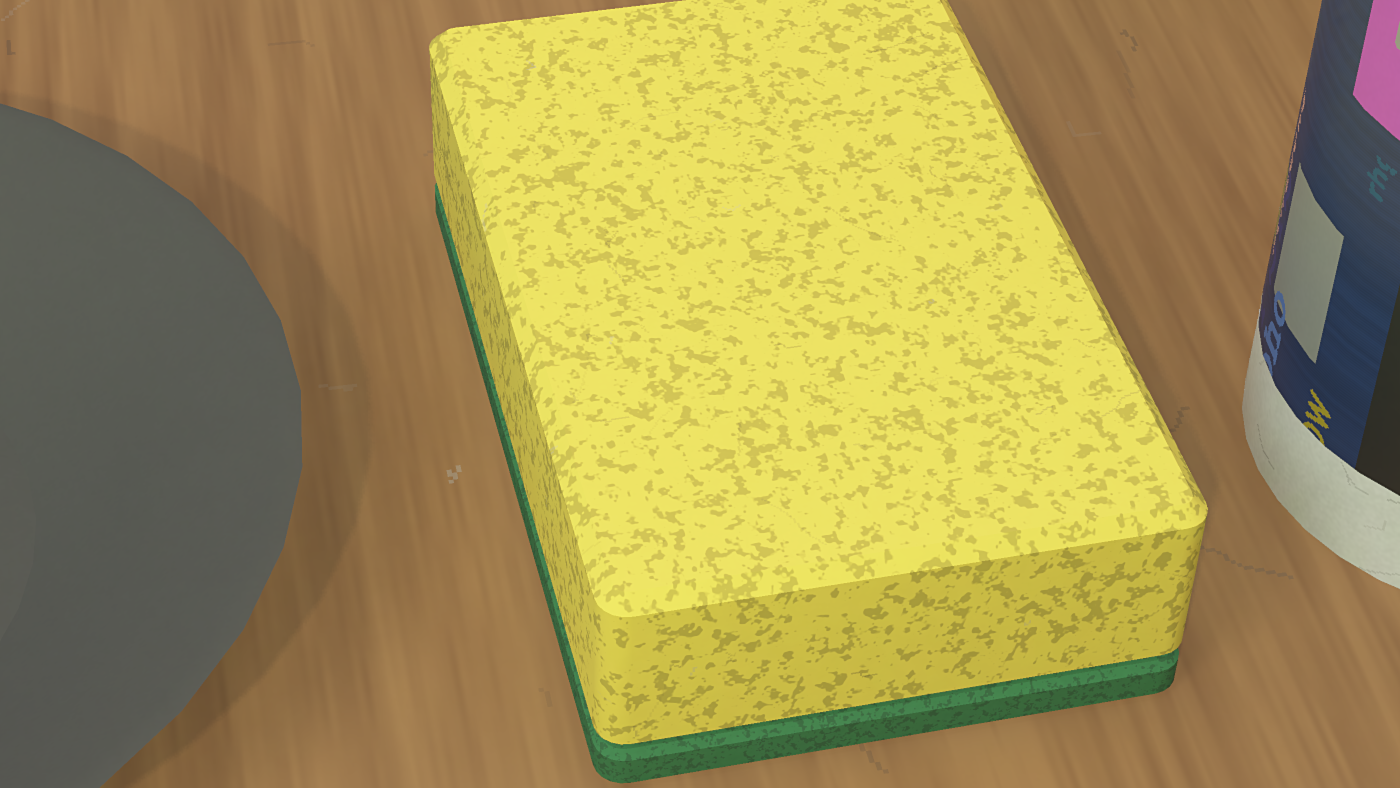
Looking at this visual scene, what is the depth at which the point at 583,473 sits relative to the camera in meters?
0.354

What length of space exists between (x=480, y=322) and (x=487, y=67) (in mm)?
35

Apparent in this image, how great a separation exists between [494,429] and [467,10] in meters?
0.095

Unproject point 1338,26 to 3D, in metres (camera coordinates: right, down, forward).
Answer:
(0.075, -0.043, 0.360)

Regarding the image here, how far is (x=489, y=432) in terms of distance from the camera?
0.405 meters

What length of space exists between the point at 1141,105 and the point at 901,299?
0.098m

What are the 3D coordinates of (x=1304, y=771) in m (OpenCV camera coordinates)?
(0.072, 0.045, 0.366)

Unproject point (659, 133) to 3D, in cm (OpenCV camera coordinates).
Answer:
(-0.5, -3.4, 40.2)

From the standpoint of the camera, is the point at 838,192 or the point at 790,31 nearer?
the point at 838,192

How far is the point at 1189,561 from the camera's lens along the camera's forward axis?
1.174 feet

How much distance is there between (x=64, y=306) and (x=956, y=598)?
0.129m

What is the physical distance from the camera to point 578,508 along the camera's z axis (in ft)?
1.153

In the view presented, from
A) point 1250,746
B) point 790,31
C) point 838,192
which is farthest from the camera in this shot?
point 790,31

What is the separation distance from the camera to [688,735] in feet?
1.178

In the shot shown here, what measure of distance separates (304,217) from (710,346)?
0.089 metres

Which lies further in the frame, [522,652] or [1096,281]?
[1096,281]

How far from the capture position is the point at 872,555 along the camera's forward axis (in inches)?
13.63

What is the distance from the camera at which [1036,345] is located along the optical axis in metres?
0.373

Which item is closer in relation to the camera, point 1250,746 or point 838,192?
point 1250,746

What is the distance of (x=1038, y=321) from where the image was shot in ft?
1.234

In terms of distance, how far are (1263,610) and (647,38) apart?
0.113 meters

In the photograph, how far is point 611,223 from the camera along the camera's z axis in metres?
0.388

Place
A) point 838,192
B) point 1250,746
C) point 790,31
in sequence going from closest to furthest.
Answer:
point 1250,746
point 838,192
point 790,31
